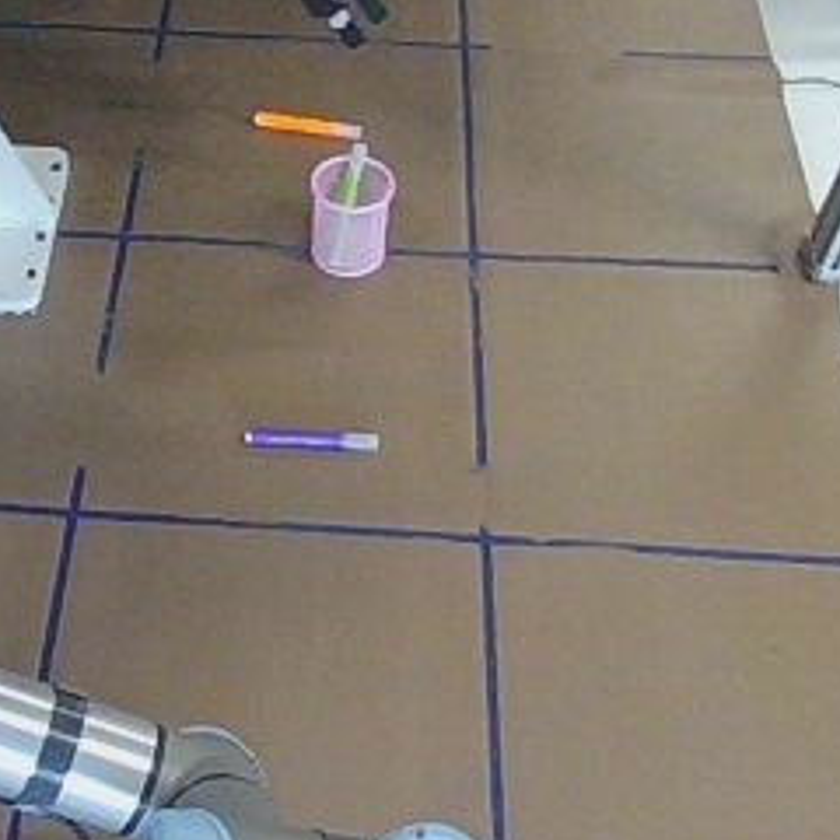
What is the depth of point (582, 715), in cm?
112.9
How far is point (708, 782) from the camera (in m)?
1.094
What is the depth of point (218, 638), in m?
1.177
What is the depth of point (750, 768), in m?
1.104
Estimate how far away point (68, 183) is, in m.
1.526
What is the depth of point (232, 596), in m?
1.202
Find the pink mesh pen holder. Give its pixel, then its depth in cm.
(348, 218), 141.1 cm
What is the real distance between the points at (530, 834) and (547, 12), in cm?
120.5
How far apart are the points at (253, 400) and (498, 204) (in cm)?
42.0
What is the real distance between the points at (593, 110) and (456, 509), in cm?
67.2
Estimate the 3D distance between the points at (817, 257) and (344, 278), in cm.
52.0
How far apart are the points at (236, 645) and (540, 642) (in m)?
0.278
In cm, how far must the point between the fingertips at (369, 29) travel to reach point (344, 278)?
26.0
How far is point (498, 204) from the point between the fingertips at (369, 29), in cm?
29.5
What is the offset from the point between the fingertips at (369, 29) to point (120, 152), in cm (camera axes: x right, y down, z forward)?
-27.7, 4.1, 26.2
